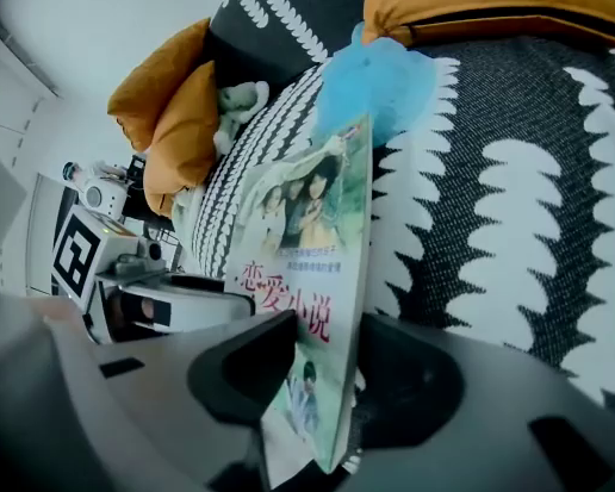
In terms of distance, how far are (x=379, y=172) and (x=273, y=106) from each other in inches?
16.65

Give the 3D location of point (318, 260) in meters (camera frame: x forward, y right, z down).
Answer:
(0.113, 0.007, 0.009)

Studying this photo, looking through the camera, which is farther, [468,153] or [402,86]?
[402,86]

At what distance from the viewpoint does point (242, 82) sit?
1.353 ft

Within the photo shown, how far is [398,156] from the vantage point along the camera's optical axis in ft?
0.34

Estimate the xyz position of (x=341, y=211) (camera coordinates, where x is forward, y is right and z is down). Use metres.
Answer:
(0.104, 0.020, -0.020)

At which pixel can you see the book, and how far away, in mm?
[306, 247], 117 mm

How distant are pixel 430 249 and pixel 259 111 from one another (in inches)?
22.12

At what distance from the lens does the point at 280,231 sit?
134 millimetres

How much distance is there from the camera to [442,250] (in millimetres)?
78

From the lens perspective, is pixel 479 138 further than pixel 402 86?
No

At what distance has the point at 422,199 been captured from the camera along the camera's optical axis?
0.09 m

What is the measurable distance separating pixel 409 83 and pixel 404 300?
0.529 ft

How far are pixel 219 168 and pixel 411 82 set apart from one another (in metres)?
0.48

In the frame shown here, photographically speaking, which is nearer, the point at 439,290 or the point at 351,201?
the point at 439,290

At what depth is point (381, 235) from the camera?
105 mm

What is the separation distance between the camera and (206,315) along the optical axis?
13.5 centimetres

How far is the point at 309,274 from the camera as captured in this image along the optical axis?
0.12m
